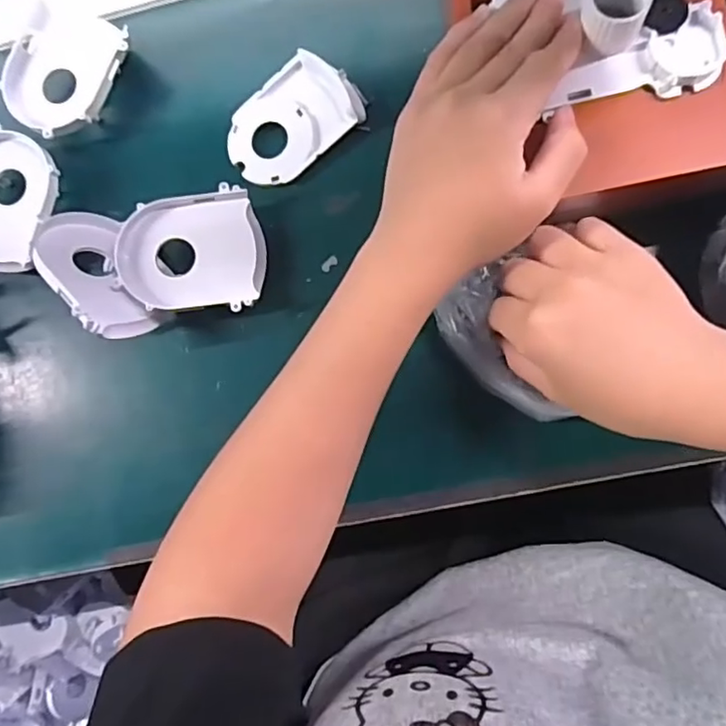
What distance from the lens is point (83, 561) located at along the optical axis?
37.0 cm

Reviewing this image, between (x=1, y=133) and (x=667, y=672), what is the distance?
456mm

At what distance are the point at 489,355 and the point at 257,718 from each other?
0.20 meters

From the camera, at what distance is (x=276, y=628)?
0.987 feet

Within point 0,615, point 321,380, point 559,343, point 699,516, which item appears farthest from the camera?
point 0,615

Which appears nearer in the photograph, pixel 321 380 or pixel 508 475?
pixel 321 380

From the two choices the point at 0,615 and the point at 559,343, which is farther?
the point at 0,615

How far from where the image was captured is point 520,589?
1.205 feet

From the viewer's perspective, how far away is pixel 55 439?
38.3cm

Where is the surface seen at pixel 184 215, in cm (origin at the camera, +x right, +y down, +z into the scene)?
(-10.5, -8.6, 35.7)

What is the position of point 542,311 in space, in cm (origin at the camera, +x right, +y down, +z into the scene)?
(7.8, -2.2, 26.3)

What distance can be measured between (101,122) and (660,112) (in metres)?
0.33

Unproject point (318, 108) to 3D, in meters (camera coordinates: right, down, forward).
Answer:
(-0.027, -0.154, 0.369)

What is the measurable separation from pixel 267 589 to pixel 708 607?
20.4 centimetres

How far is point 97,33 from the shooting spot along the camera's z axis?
38.6cm

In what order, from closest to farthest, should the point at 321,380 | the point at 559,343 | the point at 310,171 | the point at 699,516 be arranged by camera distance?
the point at 559,343 < the point at 321,380 < the point at 310,171 < the point at 699,516

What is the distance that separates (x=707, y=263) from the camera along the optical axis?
319 millimetres

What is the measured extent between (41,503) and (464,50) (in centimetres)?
35.7

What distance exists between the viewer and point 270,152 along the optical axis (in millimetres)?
372

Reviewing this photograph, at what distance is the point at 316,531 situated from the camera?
0.31m

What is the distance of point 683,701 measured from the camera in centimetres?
23.6

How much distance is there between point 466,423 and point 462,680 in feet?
0.45

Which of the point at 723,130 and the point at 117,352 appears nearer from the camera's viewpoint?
the point at 723,130
